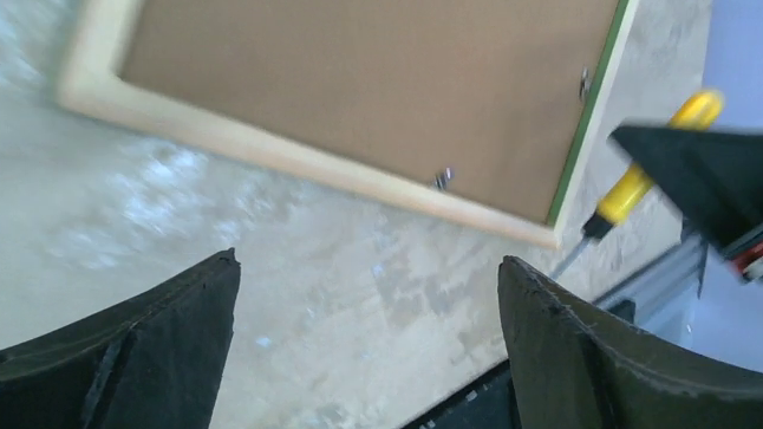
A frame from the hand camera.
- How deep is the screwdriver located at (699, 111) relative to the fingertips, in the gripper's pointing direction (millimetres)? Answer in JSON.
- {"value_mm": 119}
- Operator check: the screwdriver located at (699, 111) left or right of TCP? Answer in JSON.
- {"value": "right"}
